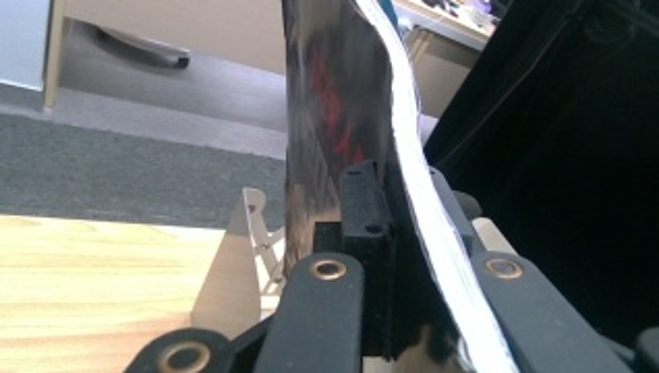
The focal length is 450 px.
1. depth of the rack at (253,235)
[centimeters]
35.4 cm
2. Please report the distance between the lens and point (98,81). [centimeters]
169.4 cm
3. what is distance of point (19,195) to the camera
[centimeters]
120.9 cm
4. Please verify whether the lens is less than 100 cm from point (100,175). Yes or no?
no
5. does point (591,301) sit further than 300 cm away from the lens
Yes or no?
no
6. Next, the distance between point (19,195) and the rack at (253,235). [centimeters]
114.7 cm
